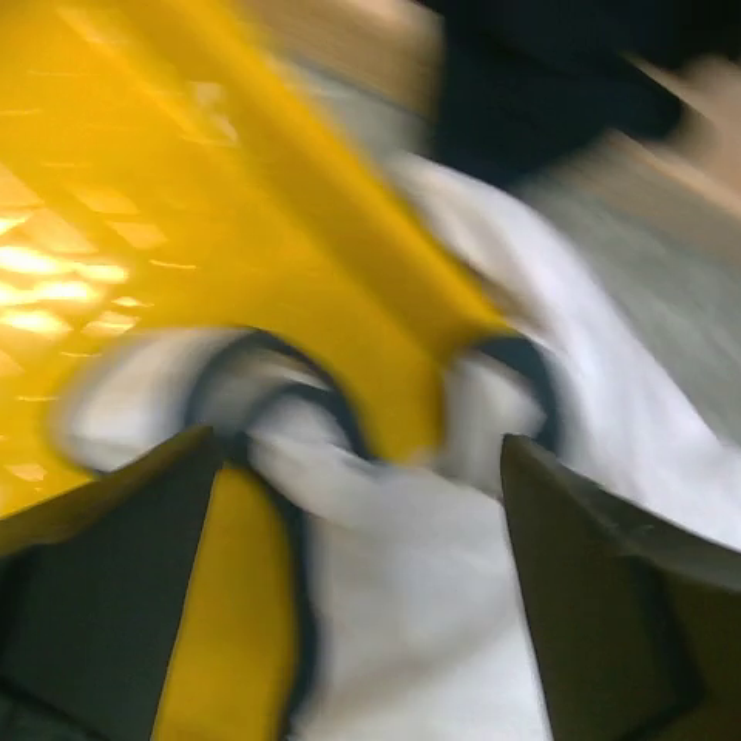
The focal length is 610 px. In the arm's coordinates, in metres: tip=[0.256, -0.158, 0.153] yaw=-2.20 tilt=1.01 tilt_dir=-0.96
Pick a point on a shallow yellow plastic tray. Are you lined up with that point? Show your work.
Shallow yellow plastic tray: at (110, 170)
Spot straight below the gripper: (245, 428)
Gap right in the image ≈ -0.052 m
Gap up in the image ≈ 0.108 m
Image right, in the arm's axes = (cos(yaw), sin(yaw)) = (cos(-2.20), sin(-2.20)) = (-0.589, -0.808)
Image up, in the arm's axes = (-sin(yaw), cos(yaw)) = (0.808, -0.589)
Move = gap right * image right + gap up * image up = -0.052 * (-0.589, -0.808) + 0.108 * (0.808, -0.589) = (0.118, -0.022) m
New position = tip + move = (0.256, -0.158) + (0.118, -0.022) = (0.374, -0.180) m
Distance to move = sqrt(0.118^2 + (-0.022)^2) = 0.120 m
Lined up (within 0.02 m)? 0.120 >= 0.02, so no
